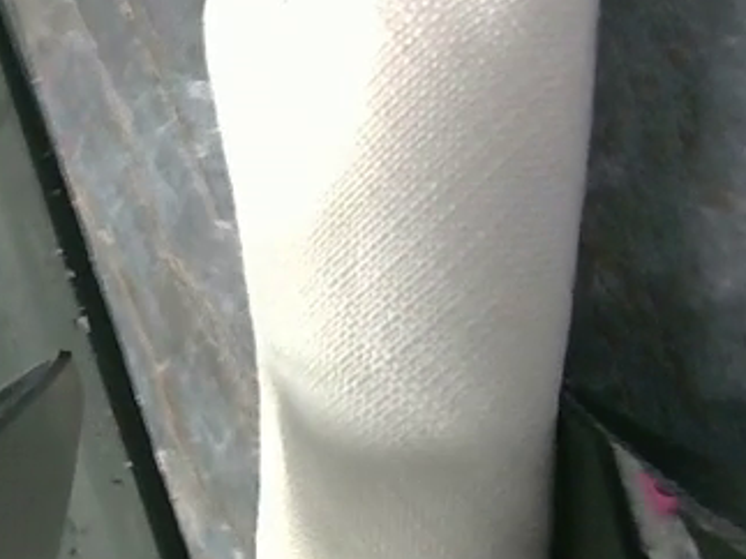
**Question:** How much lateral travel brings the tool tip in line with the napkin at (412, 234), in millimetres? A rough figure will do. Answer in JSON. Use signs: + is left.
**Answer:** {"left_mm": -15}

